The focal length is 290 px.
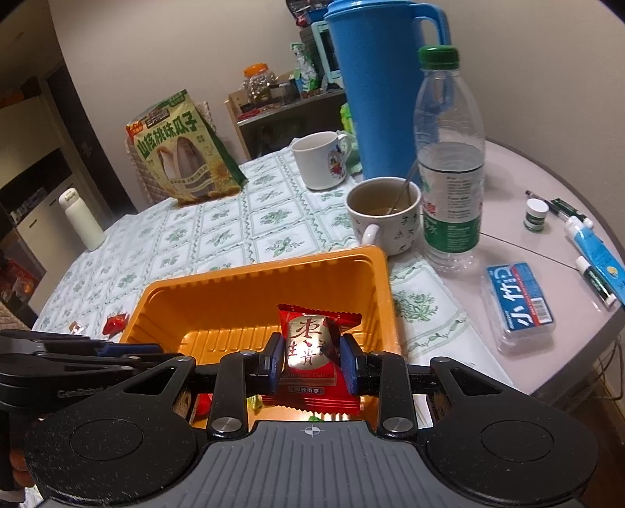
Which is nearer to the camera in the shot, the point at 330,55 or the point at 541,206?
the point at 541,206

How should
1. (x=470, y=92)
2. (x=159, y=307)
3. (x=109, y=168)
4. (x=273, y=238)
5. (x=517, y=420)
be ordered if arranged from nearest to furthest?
(x=517, y=420), (x=470, y=92), (x=159, y=307), (x=273, y=238), (x=109, y=168)

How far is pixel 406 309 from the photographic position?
0.894 ft

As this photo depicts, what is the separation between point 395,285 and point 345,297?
61 millimetres

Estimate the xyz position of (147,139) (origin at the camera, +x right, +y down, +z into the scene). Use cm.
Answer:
(-34.4, -27.6, 50.1)

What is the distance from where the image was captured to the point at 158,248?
52.0cm

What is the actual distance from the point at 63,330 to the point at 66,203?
36.0cm

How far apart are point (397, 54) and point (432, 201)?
19.9 cm

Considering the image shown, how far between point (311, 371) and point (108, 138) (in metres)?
1.674

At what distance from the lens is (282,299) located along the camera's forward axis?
28.7cm

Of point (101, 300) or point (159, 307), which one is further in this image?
point (101, 300)

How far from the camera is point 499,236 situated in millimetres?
312

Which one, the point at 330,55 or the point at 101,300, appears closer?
the point at 101,300

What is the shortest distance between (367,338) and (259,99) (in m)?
1.179

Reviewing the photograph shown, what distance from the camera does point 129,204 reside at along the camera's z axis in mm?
2840

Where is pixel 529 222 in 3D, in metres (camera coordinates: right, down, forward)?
(0.281, -0.061, 0.298)

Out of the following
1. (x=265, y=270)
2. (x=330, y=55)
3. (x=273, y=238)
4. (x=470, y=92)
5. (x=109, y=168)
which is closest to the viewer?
(x=470, y=92)

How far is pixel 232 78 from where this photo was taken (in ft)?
3.780

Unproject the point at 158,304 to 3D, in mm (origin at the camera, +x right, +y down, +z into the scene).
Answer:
(-179, 40, 309)

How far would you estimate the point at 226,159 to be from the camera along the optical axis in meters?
0.545

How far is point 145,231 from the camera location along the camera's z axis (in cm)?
60.5

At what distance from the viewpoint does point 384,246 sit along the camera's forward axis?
309 mm

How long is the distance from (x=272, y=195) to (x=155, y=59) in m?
1.202
